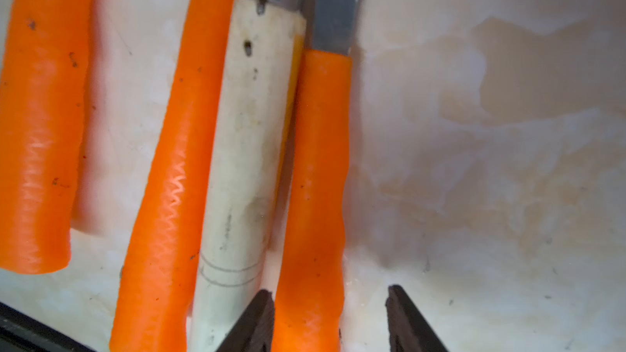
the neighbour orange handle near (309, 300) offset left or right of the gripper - Left: 0.8 cm
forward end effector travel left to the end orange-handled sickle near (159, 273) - 0.6 cm
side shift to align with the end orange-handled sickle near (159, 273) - Left: 6.5 cm
